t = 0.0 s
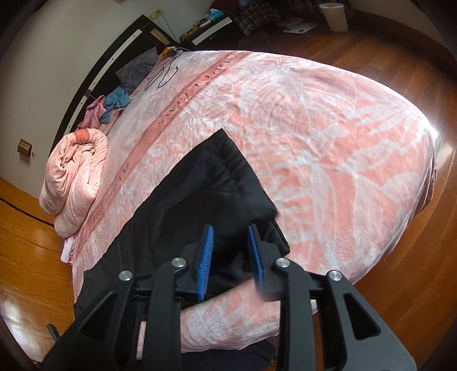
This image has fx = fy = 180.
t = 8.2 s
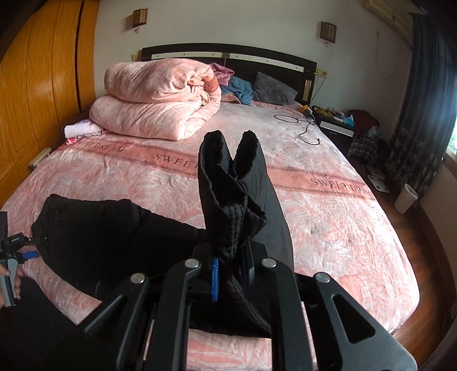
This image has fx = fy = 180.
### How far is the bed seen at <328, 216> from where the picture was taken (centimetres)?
46.7 cm.

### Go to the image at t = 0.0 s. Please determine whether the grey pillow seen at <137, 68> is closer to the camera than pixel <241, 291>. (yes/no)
No.

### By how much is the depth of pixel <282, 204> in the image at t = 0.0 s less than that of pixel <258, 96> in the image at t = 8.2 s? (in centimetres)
121.3 cm.

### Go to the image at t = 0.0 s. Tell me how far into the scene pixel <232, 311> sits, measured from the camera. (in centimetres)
17.2 cm.

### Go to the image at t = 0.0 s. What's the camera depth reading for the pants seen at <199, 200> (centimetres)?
24.3 cm.

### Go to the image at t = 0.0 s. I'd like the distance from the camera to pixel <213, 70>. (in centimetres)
48.3 cm.

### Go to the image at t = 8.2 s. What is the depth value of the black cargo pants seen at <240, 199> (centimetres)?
10.3 cm.

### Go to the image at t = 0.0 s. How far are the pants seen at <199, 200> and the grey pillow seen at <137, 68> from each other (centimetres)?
160.6 cm.

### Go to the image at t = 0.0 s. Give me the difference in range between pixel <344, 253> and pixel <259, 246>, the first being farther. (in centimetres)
4.6 cm.

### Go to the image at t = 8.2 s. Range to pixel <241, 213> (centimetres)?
9.5 cm.

